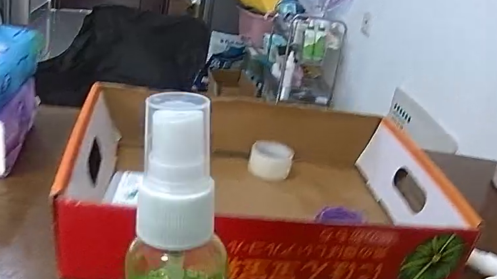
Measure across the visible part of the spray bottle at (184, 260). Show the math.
Actual size ≈ 2.8 cm
Edges: (126, 260), (226, 260)
Size in the image = 226 - 126 = 100 px
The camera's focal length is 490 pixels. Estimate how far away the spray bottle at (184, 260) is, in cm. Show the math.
Depth = focal length × actual size / size in the image = 490 × 2.8 / 100 = 13.7 cm
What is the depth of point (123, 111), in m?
0.521
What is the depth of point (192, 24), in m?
1.669
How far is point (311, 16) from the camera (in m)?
2.133
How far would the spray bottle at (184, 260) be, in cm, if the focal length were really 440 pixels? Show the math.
Depth = focal length × actual size / size in the image = 440 × 2.8 / 100 = 12.3 cm
